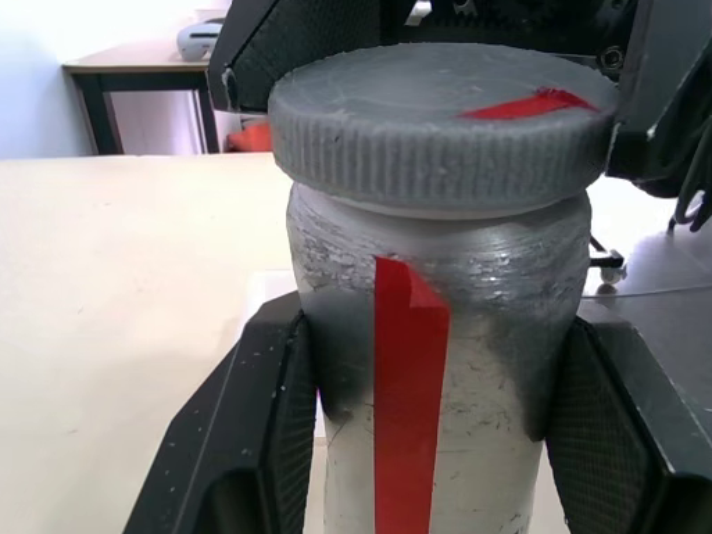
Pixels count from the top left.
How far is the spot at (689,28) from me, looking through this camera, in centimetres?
Roughly 6.7 cm
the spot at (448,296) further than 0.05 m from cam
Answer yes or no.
Yes
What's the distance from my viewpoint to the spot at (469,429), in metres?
Roughly 0.078 m
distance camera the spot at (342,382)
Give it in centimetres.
Roughly 8.3 cm
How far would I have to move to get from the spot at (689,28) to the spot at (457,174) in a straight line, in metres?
Roughly 0.038 m
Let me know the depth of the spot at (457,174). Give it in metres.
Roughly 0.060 m
